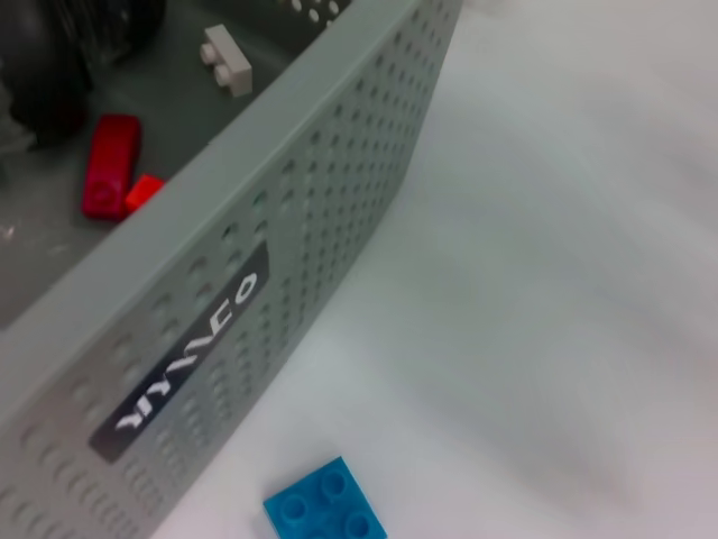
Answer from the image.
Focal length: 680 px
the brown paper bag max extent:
not in the image
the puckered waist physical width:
puckered waist not visible
